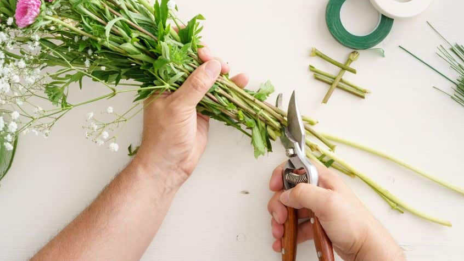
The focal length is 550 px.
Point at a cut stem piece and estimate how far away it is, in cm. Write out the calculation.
Pixel: (341, 80)
Endpoints: (308, 67), (369, 92)
Apparent size = sqrt((369 - 308)^2 + (92 - 67)^2) = 66 px
Real size ≈ 7.4 cm
Distance = focal length * real size / apparent size = 550 * 7.4 / 66 = 61.7 cm
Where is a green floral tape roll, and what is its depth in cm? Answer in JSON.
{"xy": [343, 31], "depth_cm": 61.4}
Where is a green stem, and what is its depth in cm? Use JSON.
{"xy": [401, 164], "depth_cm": 60.6}
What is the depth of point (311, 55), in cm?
62.3
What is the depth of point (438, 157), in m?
0.615
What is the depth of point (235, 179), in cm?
61.9
